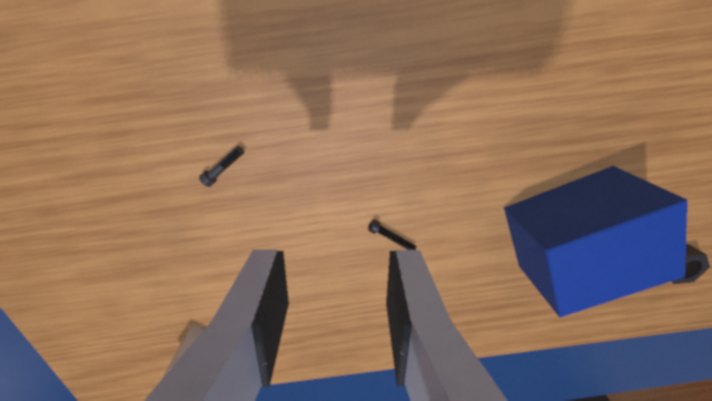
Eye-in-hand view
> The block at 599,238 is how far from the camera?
17.4cm.
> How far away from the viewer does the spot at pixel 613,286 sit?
19.0cm.
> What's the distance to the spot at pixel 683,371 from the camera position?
31.4cm.
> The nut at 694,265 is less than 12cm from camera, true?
No.
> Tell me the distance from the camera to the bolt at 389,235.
22.2cm.
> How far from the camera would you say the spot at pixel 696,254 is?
23.3cm.
